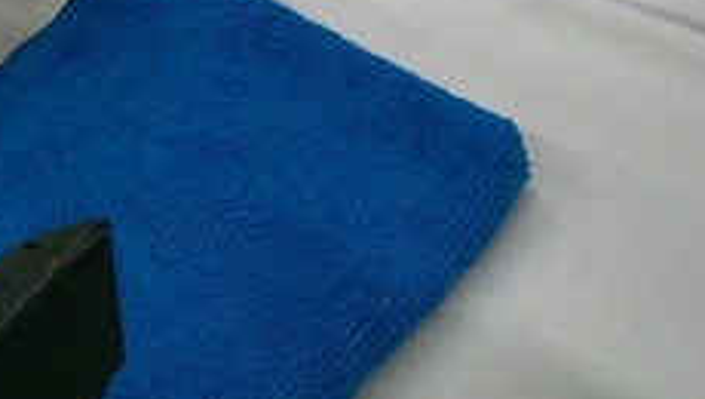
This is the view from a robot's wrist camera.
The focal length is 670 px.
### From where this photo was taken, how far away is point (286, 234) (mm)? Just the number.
158

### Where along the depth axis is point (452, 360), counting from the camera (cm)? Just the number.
14.1

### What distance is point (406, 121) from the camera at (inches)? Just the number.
6.5

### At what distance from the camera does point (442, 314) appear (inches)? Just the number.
5.8

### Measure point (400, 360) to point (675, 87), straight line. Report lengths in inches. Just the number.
4.0

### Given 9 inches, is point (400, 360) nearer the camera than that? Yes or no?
Yes

